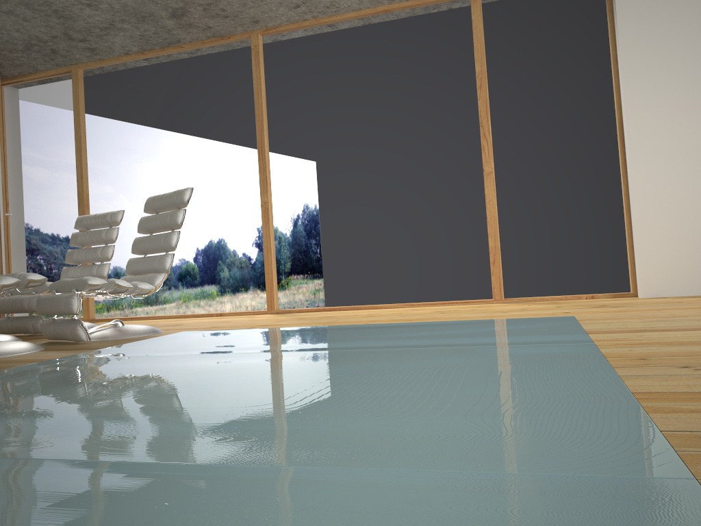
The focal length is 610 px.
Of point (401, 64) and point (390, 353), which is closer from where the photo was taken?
point (390, 353)

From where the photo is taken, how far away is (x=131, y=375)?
7.23 feet

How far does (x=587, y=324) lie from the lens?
2.87 metres

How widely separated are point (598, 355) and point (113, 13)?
4406mm

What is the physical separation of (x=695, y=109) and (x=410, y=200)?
2.09m

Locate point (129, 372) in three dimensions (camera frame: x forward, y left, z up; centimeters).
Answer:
(229, 84, -48)

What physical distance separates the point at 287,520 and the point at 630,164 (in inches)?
162

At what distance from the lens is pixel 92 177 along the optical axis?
573cm

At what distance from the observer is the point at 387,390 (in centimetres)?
163

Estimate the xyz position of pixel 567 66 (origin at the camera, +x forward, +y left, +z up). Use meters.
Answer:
(4.53, -1.62, 1.33)

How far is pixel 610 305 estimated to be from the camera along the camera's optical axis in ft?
12.4

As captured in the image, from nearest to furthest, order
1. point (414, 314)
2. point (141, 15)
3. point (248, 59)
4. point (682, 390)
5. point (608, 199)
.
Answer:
1. point (682, 390)
2. point (414, 314)
3. point (608, 199)
4. point (141, 15)
5. point (248, 59)

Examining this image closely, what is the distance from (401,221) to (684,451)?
3.92 metres

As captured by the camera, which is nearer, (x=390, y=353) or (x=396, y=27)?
(x=390, y=353)

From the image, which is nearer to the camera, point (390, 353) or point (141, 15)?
point (390, 353)

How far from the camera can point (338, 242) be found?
16.5ft

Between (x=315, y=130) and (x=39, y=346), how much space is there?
2.71 meters

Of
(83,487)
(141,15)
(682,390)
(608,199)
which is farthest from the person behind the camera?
(141,15)

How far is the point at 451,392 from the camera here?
1558mm

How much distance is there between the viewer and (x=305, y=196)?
5111 millimetres

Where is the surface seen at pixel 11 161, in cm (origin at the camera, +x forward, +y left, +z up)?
(620, 346, 85)

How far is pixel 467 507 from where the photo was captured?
82cm

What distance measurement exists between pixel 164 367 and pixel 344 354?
0.70 meters
